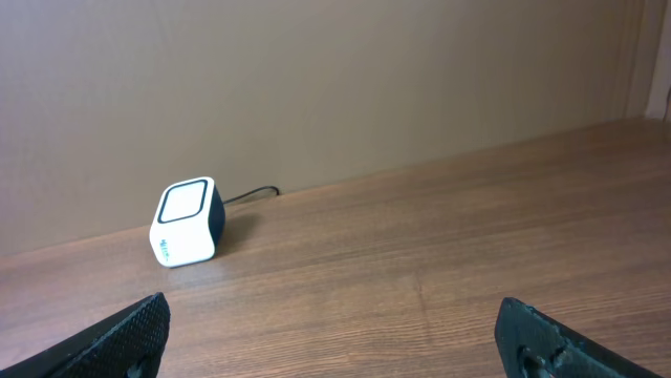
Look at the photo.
<question>how far the white barcode scanner from gripper fingers</question>
<answer>0.440 meters</answer>
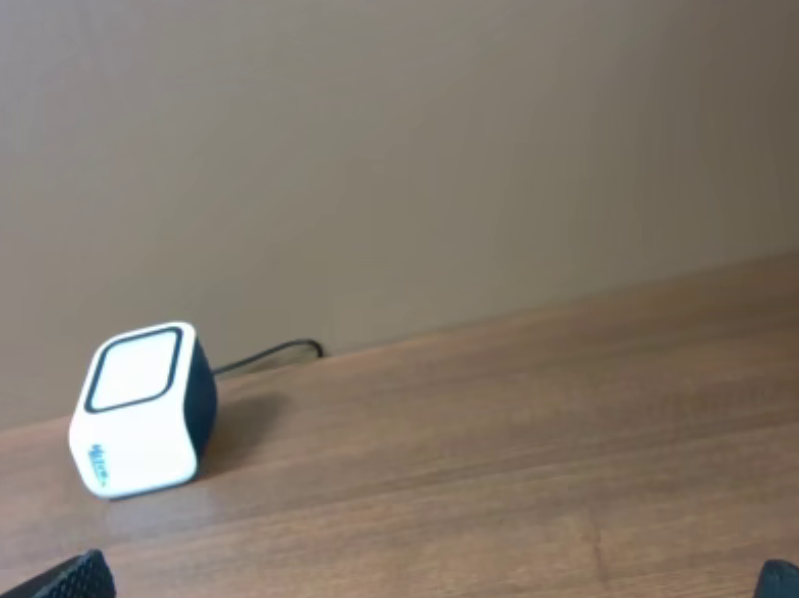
<question>how far the white barcode scanner from gripper fingers</question>
<answer>0.443 meters</answer>
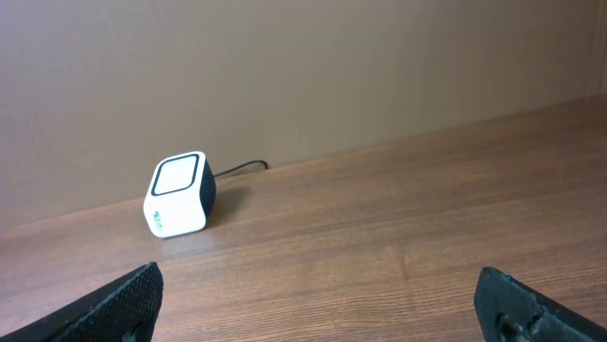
<question>how far the white barcode scanner from gripper fingers</question>
<answer>0.441 meters</answer>
